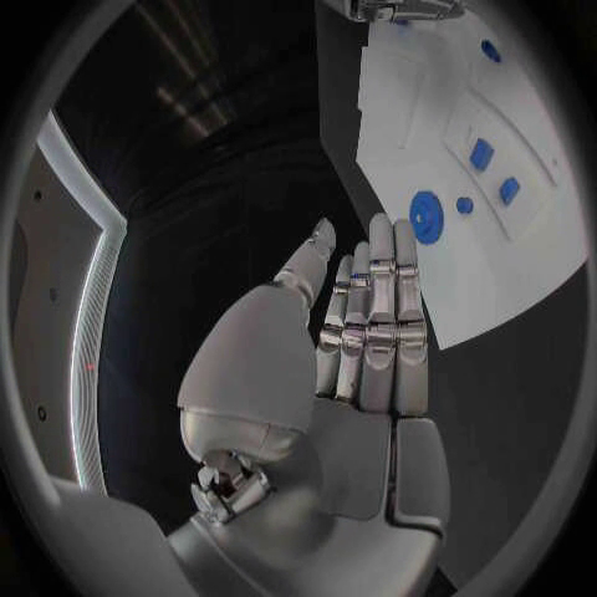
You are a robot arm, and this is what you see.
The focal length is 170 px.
Please tell me the depth of the spot at (x=443, y=245) as seen from the camera. Tell me briefly.
Roughly 15.9cm.
Please tell me the depth of the spot at (x=414, y=175) as seen from the camera. Tell me briefly.
Roughly 16.7cm.
Please tell me the depth of the spot at (x=434, y=246) as seen from the camera. Tell me briefly.
Roughly 17.5cm.
